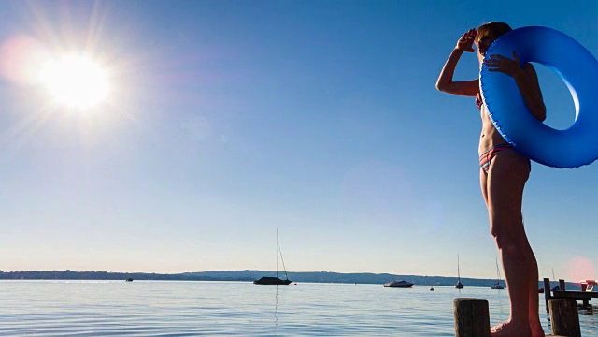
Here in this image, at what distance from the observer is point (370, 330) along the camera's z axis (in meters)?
15.2

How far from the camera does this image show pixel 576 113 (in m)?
3.57

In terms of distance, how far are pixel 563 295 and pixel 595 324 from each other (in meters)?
5.80

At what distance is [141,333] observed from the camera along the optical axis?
13.3 meters

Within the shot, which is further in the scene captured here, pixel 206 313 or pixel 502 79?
pixel 206 313

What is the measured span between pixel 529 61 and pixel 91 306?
96.4 ft

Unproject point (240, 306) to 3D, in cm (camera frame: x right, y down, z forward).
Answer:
(-369, 870, 2931)

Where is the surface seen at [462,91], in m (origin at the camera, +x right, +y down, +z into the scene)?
(1.55, -0.73, 4.38)

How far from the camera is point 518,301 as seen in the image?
10.7 feet

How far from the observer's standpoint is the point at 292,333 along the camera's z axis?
13836mm

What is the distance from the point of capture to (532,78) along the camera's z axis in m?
3.54

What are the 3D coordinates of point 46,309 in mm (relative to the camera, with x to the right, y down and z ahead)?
(-13462, 7490, 24719)

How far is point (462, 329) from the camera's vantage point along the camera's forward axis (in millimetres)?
2949

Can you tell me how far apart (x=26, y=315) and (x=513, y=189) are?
73.1ft

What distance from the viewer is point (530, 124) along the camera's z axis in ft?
10.6

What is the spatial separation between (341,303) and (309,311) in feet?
32.1

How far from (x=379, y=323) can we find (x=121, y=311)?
13466 mm

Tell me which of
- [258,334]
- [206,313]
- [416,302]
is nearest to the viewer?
[258,334]

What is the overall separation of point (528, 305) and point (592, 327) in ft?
62.3

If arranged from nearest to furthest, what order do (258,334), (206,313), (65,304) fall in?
(258,334) < (206,313) < (65,304)

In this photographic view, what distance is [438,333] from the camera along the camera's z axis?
1517 cm

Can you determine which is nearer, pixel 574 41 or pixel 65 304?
pixel 574 41

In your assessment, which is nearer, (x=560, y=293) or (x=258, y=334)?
(x=258, y=334)
